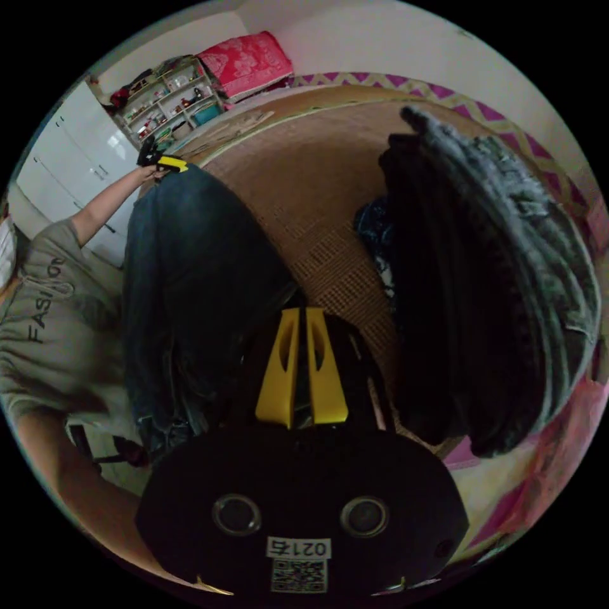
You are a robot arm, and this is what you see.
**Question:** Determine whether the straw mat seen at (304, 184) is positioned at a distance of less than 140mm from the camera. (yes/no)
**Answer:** no

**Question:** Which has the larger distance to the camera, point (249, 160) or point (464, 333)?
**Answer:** point (249, 160)

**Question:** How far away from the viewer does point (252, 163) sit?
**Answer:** 408mm

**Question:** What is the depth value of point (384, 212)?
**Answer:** 204mm

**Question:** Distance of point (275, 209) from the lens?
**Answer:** 312mm

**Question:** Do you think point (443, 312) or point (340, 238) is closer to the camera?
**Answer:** point (443, 312)

